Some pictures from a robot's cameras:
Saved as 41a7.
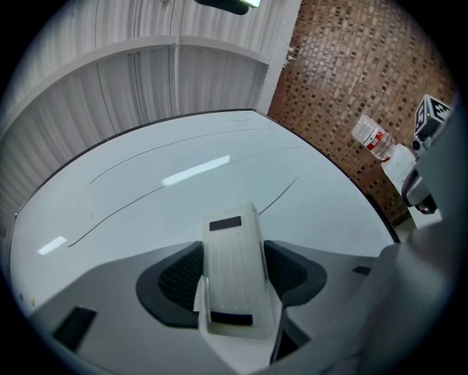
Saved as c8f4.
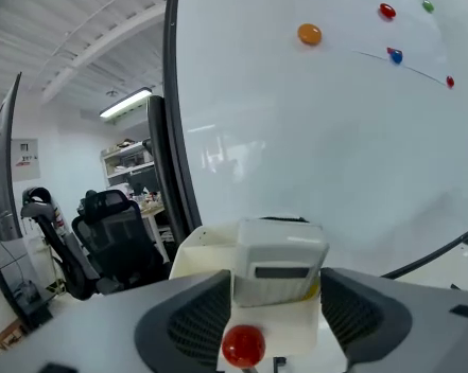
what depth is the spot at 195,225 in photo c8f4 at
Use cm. 21
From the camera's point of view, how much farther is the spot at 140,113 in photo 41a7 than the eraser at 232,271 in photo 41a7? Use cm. 91
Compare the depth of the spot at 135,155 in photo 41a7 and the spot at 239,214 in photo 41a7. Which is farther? spot at 135,155 in photo 41a7
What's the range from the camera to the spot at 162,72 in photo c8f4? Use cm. 18
